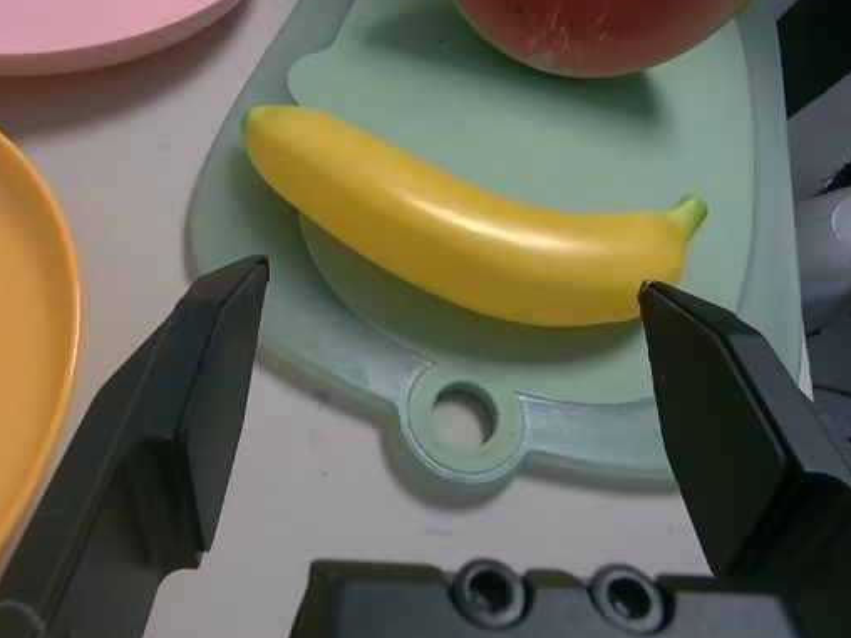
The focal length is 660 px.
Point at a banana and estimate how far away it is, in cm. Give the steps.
Position in the image: (466, 230)
Edges: (265, 182), (679, 276)
Size in the image = sqrt((679 - 265)^2 + (276 - 182)^2) = 425 px
True size: about 14.0 cm
Distance = focal length * true size / size in the image = 660 * 14.0 / 425 = 21.7 cm
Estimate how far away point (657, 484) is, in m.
0.200
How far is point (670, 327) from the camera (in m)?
0.112
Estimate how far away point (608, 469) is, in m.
0.198
